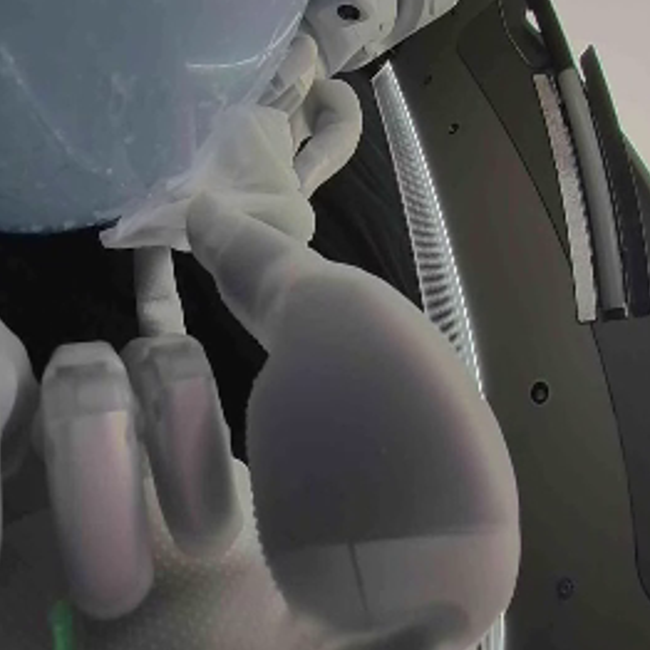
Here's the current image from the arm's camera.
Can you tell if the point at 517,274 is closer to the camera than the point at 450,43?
yep
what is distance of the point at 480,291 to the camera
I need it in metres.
1.60
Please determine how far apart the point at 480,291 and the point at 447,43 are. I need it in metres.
1.52
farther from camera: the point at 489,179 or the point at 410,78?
point at 410,78
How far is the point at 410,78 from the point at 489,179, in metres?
1.03
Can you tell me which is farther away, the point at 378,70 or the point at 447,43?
point at 378,70
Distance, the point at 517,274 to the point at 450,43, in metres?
1.48
